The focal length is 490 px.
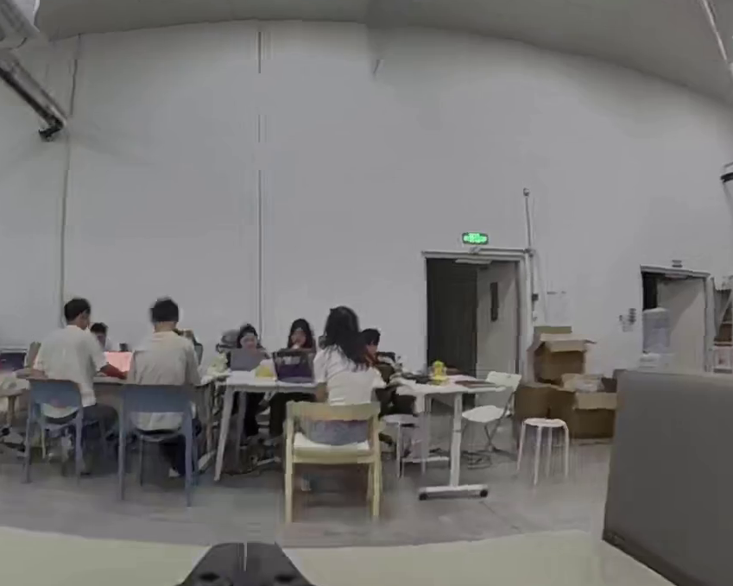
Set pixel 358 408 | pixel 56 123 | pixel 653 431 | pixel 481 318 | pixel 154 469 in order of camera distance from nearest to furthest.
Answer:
pixel 653 431, pixel 358 408, pixel 154 469, pixel 56 123, pixel 481 318

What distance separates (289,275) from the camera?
19.669 ft

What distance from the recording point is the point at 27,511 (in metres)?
2.221

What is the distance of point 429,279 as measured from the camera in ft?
21.752

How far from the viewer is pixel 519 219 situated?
22.095 ft

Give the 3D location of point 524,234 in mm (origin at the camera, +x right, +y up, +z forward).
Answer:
(2225, 829, 6732)

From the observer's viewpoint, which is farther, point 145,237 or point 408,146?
point 408,146

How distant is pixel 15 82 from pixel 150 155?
201.2cm

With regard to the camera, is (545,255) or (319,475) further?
(545,255)

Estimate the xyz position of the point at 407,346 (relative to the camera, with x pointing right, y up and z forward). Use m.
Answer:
(0.525, -0.668, 6.245)

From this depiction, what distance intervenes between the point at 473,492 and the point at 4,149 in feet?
22.767

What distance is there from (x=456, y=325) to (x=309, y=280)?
7.840ft

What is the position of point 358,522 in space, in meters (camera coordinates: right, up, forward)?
(-0.001, -1.335, 2.682)

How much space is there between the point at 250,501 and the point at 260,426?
1.604 metres

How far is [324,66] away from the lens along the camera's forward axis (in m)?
6.342

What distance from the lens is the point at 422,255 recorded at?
20.939 feet

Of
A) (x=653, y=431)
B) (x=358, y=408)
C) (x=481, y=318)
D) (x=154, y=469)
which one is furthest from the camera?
(x=481, y=318)

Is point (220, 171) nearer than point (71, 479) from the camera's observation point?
No

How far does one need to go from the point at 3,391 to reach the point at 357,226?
4.485m

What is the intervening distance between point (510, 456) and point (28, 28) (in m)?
5.360

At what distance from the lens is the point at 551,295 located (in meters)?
6.754

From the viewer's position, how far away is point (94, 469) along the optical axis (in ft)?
10.620

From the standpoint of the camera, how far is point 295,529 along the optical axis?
8.301 ft
